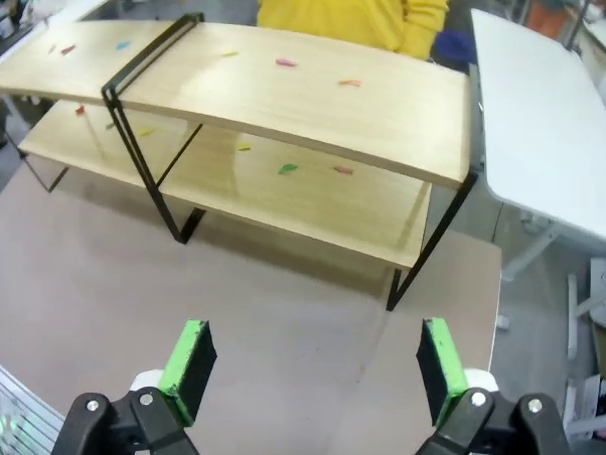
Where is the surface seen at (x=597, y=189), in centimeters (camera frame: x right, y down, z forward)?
(79.7, -10.5, 75.1)

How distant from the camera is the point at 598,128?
89.6cm

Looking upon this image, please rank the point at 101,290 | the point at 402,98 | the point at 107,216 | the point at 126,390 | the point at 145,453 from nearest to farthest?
the point at 402,98 → the point at 145,453 → the point at 126,390 → the point at 101,290 → the point at 107,216

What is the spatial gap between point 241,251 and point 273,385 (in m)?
0.250

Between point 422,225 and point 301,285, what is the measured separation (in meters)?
0.238

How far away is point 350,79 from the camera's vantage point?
0.394 meters

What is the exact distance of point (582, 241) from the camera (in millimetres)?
1516

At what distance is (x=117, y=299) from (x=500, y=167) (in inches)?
34.44

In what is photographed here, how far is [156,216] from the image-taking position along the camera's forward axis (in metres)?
0.700

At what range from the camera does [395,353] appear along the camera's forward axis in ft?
1.854

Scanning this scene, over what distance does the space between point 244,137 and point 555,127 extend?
2.962ft

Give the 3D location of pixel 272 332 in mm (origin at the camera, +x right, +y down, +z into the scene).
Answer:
(-51, 174, 583)

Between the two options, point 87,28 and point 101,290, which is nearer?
point 87,28

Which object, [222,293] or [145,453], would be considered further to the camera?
[222,293]

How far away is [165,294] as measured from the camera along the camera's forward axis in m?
0.613

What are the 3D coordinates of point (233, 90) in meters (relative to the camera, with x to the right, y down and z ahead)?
(-0.078, -0.154, 0.382)

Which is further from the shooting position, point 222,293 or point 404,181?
point 222,293

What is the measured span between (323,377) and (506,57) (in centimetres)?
121.6

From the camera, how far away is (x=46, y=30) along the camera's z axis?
0.532 m

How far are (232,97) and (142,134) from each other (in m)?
0.313

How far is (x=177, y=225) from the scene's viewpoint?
69.0 cm

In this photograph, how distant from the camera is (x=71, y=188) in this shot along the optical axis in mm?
740

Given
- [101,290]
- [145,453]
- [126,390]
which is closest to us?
[145,453]
